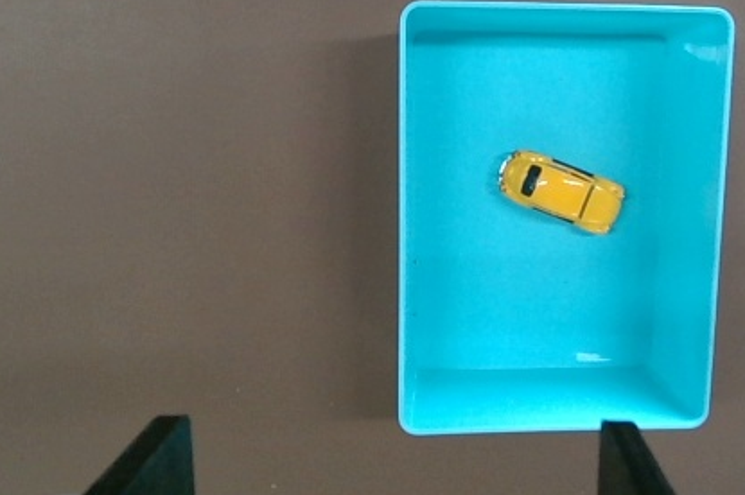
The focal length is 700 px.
- Vertical offset of the yellow beetle car near 541,182 w.r.t. gripper axis, tool frame. Give it in mm. Count down as positive.
= -13
- What direction, left or right, puts the gripper in line with the yellow beetle car near 541,182?
= right
- how far forward along the tool axis is the yellow beetle car near 541,182 relative to the finger tips
Give it in mm.
= 420
